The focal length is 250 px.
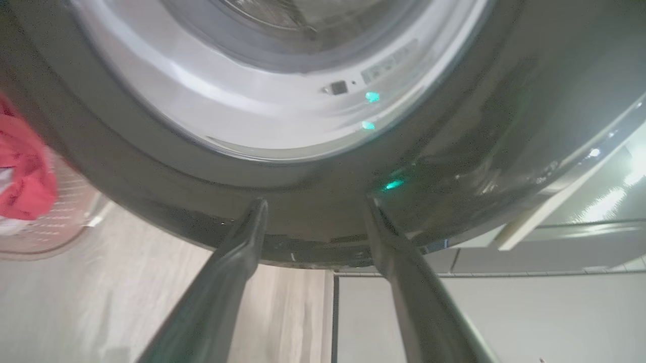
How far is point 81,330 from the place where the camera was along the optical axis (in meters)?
0.425
